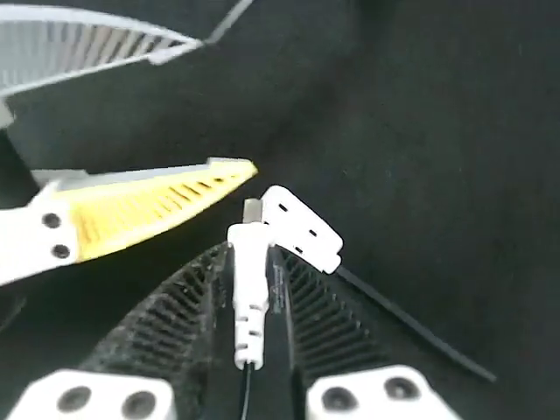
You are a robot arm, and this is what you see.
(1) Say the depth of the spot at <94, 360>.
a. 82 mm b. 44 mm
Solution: a
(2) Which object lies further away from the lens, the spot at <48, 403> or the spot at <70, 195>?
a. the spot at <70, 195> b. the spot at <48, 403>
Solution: a
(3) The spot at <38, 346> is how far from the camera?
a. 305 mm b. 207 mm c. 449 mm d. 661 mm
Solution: b
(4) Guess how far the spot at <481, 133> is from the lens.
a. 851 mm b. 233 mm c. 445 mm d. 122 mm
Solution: b
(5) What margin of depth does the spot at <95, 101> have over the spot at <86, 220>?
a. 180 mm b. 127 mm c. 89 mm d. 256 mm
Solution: c
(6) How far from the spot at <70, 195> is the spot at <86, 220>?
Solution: 9 mm
